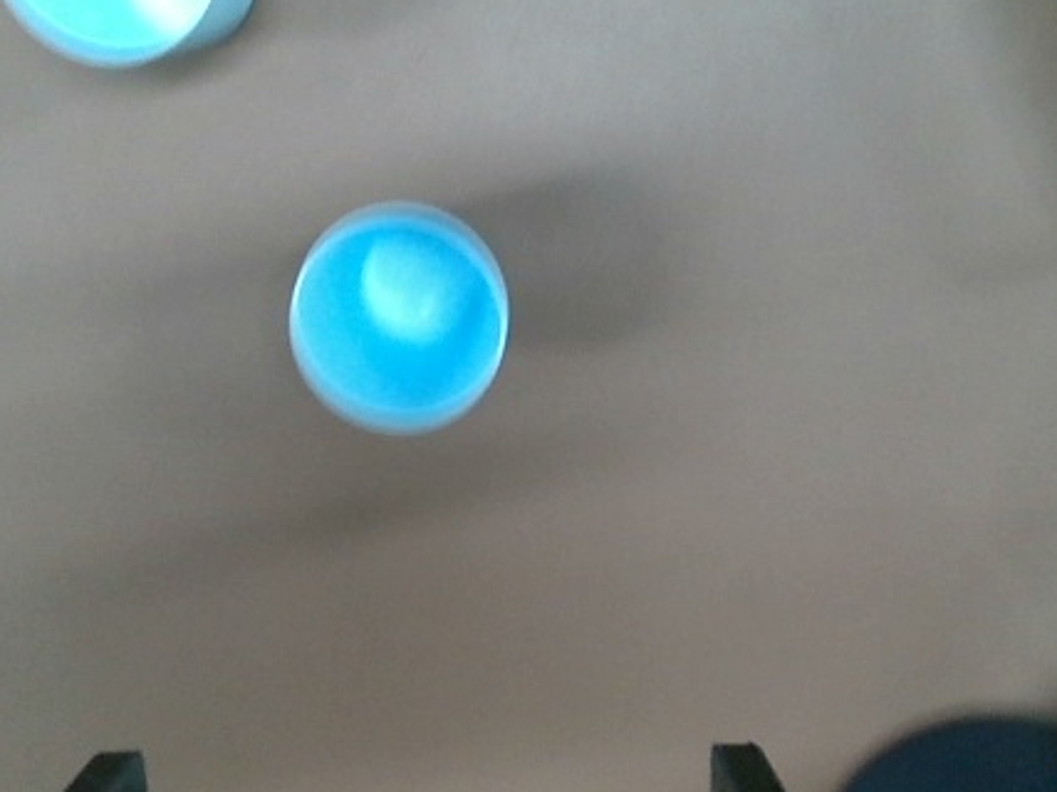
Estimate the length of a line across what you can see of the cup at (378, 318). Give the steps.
Real span ≈ 7.9 cm
Edges: (290, 318), (508, 318)
Apparent span = 508 - 290 = 218 px
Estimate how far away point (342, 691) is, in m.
0.480
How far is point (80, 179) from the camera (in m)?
0.408
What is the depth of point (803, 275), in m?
0.410
